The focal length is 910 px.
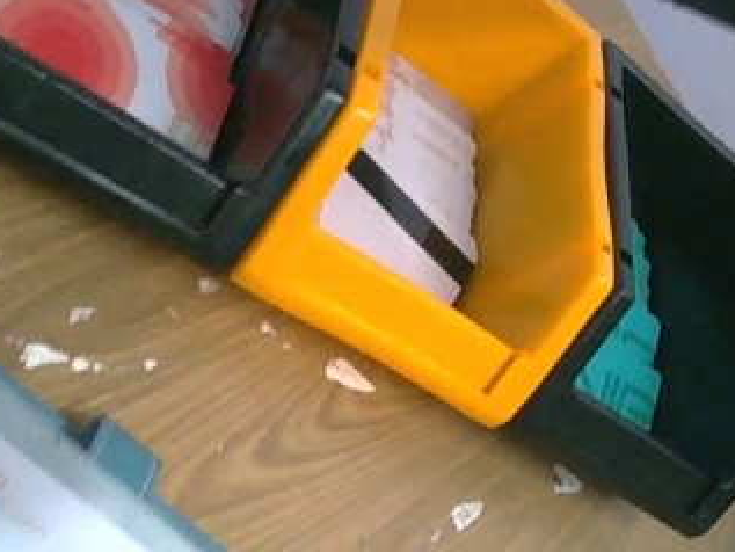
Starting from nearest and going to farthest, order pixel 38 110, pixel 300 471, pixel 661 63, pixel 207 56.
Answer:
pixel 38 110
pixel 300 471
pixel 207 56
pixel 661 63

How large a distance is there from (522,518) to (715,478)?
0.086 meters

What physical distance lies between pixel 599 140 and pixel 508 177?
0.140 ft

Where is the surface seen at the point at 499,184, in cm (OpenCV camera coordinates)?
(5.7, -3.9, 39.4)

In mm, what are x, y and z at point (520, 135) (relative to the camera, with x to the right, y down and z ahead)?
(67, -61, 402)

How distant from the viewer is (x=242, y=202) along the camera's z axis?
0.272 m

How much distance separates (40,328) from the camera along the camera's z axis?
0.864 feet

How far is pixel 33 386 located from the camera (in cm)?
25.4

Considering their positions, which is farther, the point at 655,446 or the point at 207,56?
the point at 655,446

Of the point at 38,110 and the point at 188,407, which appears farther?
the point at 188,407

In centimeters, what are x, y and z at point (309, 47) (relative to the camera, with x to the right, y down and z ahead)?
(-1.9, -7.4, 29.7)

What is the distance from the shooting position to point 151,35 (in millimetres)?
311

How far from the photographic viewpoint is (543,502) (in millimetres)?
379

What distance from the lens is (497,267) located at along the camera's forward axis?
1.201ft

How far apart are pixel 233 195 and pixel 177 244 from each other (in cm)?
2.3

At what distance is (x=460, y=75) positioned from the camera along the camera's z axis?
16.65 inches

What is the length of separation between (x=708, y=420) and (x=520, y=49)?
18.4 centimetres

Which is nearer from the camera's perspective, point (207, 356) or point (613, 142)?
point (207, 356)

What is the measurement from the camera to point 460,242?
14.87 inches

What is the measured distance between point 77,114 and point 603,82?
9.12 inches

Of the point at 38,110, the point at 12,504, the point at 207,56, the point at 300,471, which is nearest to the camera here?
the point at 12,504

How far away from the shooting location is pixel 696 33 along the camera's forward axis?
2.205ft
